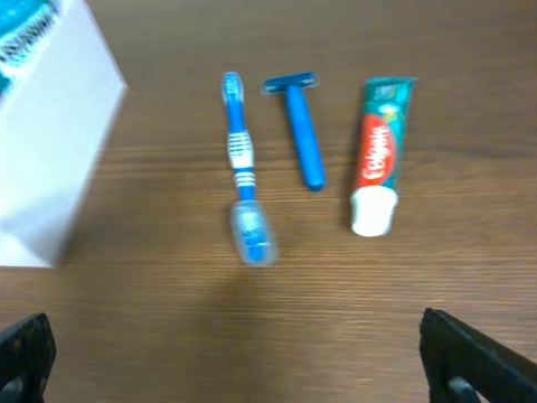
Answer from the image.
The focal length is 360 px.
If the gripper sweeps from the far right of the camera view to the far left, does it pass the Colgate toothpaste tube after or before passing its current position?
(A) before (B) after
(A)
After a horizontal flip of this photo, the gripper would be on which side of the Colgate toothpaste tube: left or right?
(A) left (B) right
(B)
